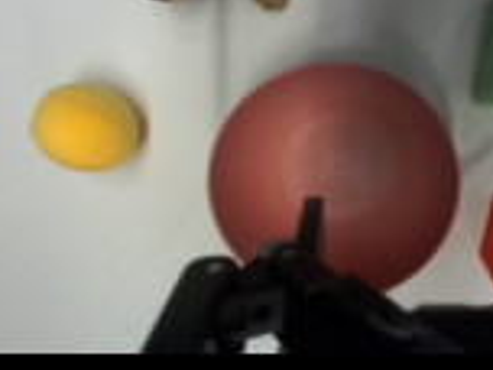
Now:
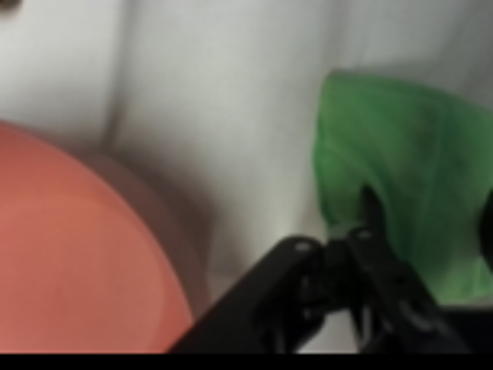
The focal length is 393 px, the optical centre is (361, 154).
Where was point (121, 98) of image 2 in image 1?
[353, 48]
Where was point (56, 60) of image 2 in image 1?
[313, 32]
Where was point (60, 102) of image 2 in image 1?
[318, 57]
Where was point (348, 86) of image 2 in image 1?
out of view
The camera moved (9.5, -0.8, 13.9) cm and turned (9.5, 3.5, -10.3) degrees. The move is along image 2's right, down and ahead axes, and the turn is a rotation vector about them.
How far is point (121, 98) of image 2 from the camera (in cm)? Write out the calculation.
Match in image 1: (353, 48)
Lens distortion: small
Without the rotation = (353, 48) rotated by (-9.5, -3.5, 10.3) degrees = (342, 113)
Parallax in x = 342 - 121 = 221 px
Pixels from centre = 342 - 361 = -19 px
Depth = (focal length * move right - pixels from centre * move ahead) / parallax = (393 * 9.5 - (-19) * 13.9) / 221 = (3733.5 - (-264.1)) / 221 = 3997.6 / 221 = 18.1 cm
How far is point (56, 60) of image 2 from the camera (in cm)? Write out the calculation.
Match in image 1: (313, 32)
Lens distortion: small
Without the rotation = (313, 32) rotated by (-9.5, -3.5, 10.3) degrees = (307, 91)
Parallax in x = 307 - 56 = 251 px
Pixels from centre = 307 - 361 = -54 px
Depth = (focal length * move right - pixels from centre * move ahead) / parallax = (393 * 9.5 - (-54) * 13.9) / 251 = (3733.5 - (-750.6)) / 251 = 4484.1 / 251 = 17.9 cm
